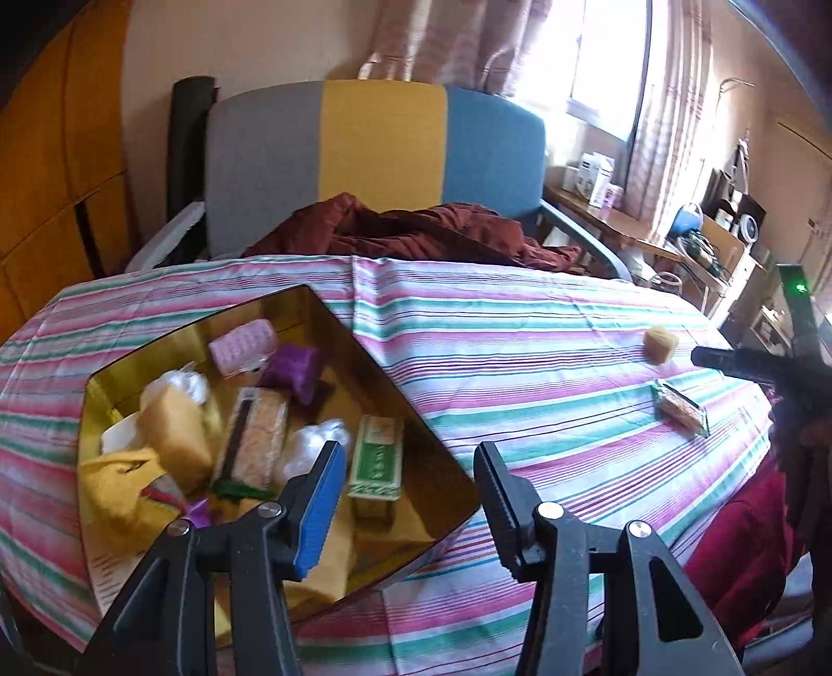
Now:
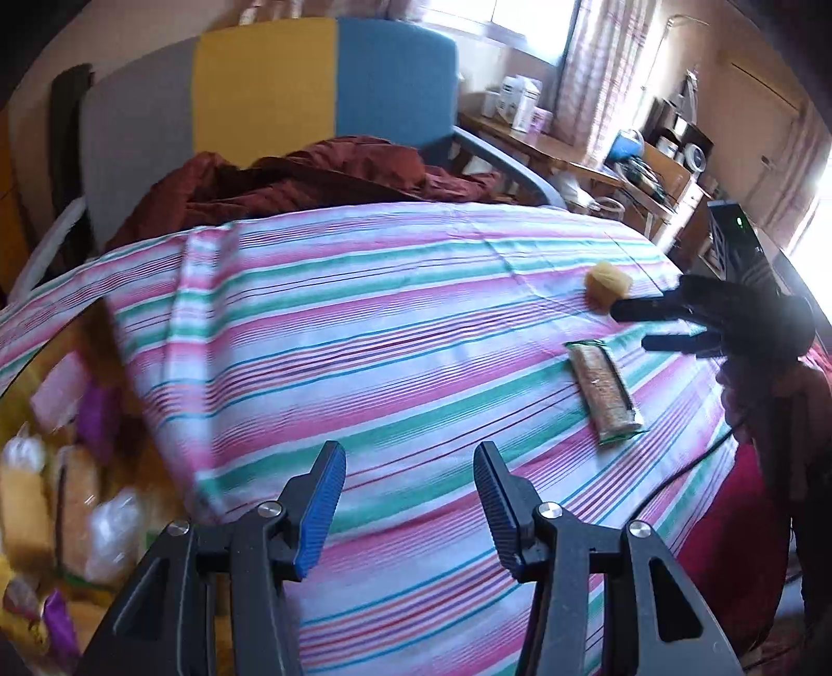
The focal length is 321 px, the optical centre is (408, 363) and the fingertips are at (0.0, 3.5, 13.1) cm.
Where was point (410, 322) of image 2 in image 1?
[528, 351]
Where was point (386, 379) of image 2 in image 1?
[517, 382]
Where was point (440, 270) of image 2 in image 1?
[544, 321]
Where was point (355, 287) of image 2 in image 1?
[490, 323]
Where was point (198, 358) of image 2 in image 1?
[377, 349]
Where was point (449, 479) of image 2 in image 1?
[557, 446]
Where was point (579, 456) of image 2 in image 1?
[636, 449]
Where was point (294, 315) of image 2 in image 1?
[450, 334]
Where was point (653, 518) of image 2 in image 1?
[688, 501]
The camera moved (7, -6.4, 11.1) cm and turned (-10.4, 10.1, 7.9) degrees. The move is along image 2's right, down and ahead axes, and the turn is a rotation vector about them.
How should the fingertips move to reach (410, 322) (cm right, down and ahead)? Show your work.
Match in image 1: (528, 351)
Lens distortion: too large to triangulate
Depth by eye ~ 26.9 cm
Right of the camera = (x - centre x) * depth / focal length = (410 - 408) * 26.9 / 321 = 0.2 cm
Down from the camera = (y - centre y) * depth / focal length = (322 - 363) * 26.9 / 321 = -3.4 cm
Offset = (right, down, depth) - fingertips = (0.2, -3.4, 26.9) - (0.0, 3.5, 13.1) = (0.2, -6.9, 13.8) cm
Is that point where the fingertips would close? no
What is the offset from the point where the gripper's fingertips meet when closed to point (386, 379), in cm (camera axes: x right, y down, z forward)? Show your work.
Match in image 1: (517, 382)
Lens distortion: too large to triangulate
Depth by eye ~ 23.0 cm
Right of the camera = (x - centre x) * depth / focal length = (386 - 408) * 23.0 / 321 = -1.6 cm
Down from the camera = (y - centre y) * depth / focal length = (379 - 363) * 23.0 / 321 = 1.1 cm
Offset = (right, down, depth) - fingertips = (-1.6, 1.1, 23.0) - (0.0, 3.5, 13.1) = (-1.6, -2.4, 9.9) cm
Is that point where the fingertips would close? no
